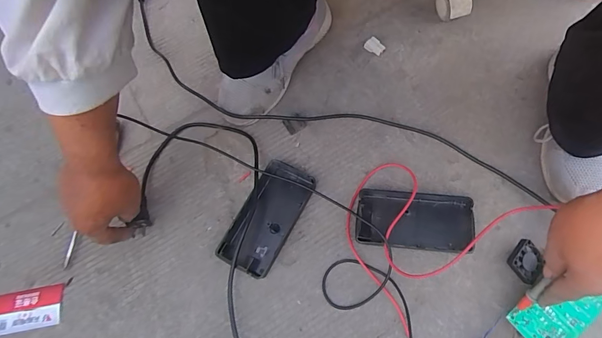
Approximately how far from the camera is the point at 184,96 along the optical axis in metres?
0.590

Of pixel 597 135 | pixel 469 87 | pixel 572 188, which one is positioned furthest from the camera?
pixel 469 87

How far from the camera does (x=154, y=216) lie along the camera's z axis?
52.6 cm

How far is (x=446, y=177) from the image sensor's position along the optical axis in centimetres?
47.3

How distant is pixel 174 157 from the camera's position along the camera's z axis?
21.93 inches

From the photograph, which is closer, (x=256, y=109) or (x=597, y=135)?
(x=597, y=135)

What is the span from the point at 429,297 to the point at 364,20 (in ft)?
1.420

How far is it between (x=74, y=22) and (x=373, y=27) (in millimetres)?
423

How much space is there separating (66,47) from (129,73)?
0.236 feet

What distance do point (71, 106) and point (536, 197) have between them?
1.714 feet

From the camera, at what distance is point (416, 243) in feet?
1.466

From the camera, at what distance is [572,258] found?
27.5 cm

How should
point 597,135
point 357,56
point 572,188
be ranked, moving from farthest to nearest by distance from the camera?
point 357,56, point 572,188, point 597,135

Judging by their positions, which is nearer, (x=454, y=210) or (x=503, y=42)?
(x=454, y=210)

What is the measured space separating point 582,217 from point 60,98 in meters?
0.439

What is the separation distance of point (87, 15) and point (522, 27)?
57.7cm

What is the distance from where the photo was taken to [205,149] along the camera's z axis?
1.797 ft

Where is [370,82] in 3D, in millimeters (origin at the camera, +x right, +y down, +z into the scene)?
(109, -134, 543)

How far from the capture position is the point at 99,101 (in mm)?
346

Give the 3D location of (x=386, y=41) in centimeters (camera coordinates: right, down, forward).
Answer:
(13.7, -20.4, 55.9)

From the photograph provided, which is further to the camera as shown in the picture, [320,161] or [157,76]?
[157,76]

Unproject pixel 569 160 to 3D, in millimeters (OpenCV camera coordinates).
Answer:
(331, -11, 409)

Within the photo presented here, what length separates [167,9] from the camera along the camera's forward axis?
26.03 inches
